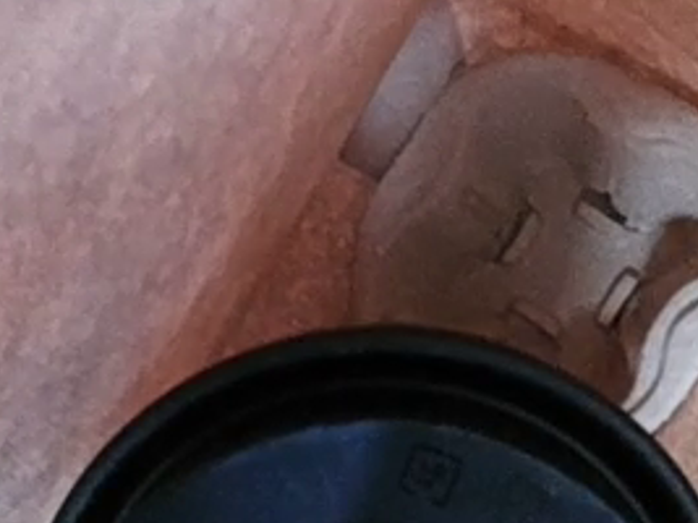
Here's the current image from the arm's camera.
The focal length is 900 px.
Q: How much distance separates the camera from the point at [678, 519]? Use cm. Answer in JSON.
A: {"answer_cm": 9.4}
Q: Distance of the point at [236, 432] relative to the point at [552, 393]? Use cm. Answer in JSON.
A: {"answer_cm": 3.4}
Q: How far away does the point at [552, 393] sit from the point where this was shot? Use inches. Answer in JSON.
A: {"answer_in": 3.7}
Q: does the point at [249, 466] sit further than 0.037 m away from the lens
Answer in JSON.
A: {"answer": true}
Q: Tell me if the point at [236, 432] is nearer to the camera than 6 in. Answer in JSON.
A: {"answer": true}
